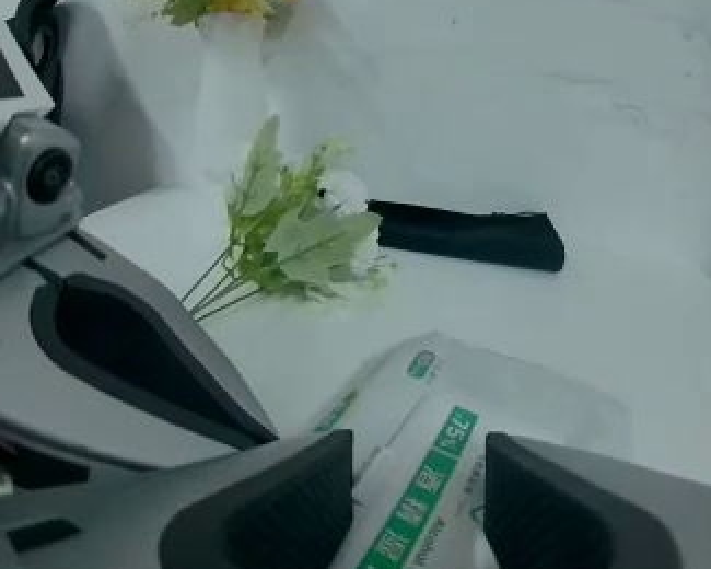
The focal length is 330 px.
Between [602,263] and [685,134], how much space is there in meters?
0.203

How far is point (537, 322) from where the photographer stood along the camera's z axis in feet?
0.781

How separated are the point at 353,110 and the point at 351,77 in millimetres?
40

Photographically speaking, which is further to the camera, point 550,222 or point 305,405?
point 550,222

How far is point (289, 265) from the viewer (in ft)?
0.691

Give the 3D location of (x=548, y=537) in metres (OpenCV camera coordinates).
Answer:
(0.042, 0.061, 0.058)

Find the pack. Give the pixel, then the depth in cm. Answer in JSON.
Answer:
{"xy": [478, 386], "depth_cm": 12.9}

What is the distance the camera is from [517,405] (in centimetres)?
12.0

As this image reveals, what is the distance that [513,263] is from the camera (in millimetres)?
310

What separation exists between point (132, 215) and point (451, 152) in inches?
16.99

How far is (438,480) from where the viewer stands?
10.0 centimetres

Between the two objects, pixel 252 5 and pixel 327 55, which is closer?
pixel 252 5

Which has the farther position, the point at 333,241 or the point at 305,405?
the point at 333,241

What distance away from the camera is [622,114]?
27.9cm

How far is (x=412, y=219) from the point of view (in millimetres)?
370

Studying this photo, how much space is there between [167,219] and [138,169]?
0.220 meters

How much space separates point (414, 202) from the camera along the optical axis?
0.417 metres

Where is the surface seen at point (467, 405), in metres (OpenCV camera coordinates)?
(0.043, 0.049, 0.121)
